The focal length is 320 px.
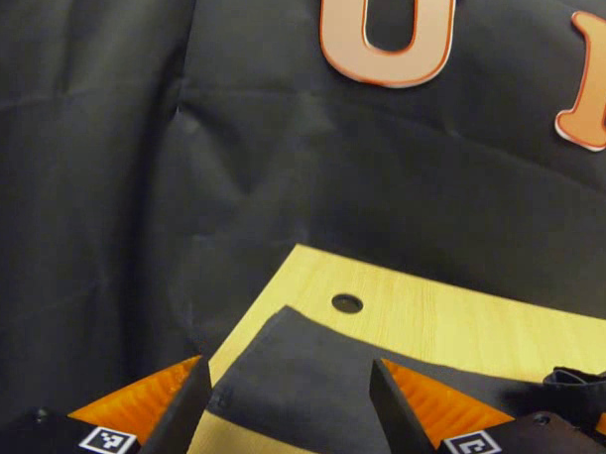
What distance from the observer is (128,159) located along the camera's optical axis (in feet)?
1.750

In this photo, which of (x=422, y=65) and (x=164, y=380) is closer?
(x=164, y=380)

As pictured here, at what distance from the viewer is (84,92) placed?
40.9 cm

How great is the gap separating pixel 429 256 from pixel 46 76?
78.5 centimetres

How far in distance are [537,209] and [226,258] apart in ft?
2.128

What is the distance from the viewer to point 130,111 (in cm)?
49.9

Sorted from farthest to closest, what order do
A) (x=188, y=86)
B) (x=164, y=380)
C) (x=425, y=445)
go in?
1. (x=188, y=86)
2. (x=164, y=380)
3. (x=425, y=445)

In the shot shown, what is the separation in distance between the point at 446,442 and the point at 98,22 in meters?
0.701

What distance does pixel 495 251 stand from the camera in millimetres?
516

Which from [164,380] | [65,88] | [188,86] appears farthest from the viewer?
[188,86]

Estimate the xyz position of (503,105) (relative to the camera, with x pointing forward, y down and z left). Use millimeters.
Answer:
(402, -221, -323)

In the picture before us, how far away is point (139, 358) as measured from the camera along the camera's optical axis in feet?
2.296

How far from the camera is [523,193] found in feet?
1.469

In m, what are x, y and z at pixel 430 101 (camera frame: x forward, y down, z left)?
(0.448, -0.230, -0.208)

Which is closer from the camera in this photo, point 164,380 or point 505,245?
point 164,380

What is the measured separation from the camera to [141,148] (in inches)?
21.67

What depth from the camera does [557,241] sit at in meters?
0.453

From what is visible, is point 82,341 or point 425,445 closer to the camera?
point 425,445

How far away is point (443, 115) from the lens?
44.7 cm

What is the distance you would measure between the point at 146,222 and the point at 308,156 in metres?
0.380

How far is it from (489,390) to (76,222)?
2.324 feet

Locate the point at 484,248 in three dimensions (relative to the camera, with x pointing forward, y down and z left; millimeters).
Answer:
(523, 44, -339)

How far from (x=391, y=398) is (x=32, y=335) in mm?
632
